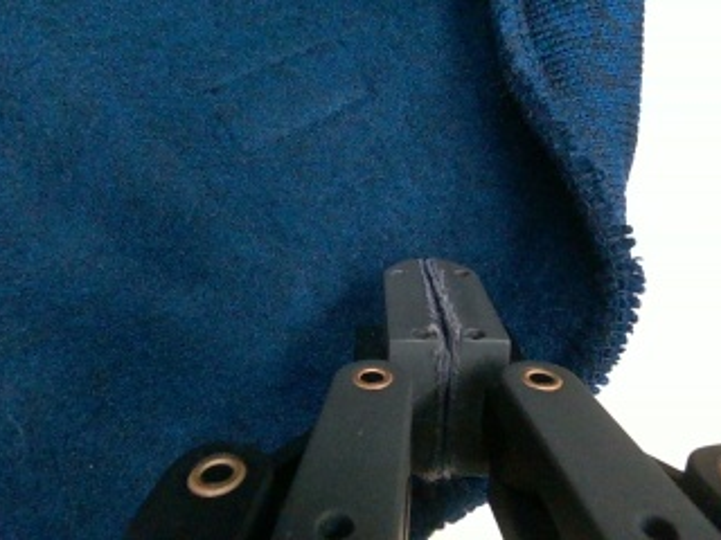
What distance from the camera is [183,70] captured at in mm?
99

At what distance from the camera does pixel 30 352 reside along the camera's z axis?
94 millimetres

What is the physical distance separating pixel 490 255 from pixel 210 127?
0.06 m

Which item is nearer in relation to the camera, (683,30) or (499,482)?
(499,482)

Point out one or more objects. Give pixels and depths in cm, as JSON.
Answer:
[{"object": "garment", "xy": [185, 226], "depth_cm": 9.6}]

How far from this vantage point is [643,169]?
14.2 cm

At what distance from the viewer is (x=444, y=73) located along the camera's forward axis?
10.9cm

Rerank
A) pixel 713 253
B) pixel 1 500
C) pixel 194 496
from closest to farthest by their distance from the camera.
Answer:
1. pixel 194 496
2. pixel 1 500
3. pixel 713 253

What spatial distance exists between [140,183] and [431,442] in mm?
72

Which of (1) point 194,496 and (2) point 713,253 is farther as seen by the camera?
(2) point 713,253

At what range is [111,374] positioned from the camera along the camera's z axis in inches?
3.81

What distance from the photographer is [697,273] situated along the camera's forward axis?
5.49 inches

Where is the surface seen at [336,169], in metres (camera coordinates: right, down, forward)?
(-0.005, -0.020, 0.100)

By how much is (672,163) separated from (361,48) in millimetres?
103

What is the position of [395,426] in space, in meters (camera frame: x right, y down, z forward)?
(0.004, 0.020, 0.061)

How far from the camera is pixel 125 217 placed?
96mm

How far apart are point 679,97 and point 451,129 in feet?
0.30

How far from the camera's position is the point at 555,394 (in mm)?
66
